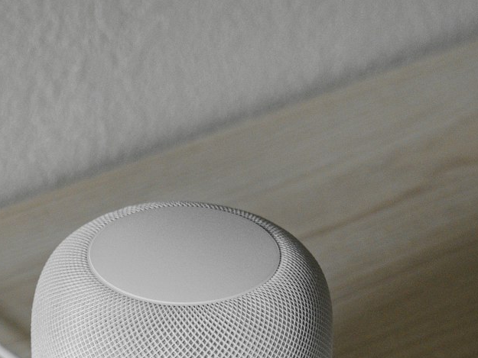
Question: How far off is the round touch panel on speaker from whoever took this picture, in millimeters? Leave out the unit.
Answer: 769

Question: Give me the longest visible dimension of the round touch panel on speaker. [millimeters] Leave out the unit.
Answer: 84

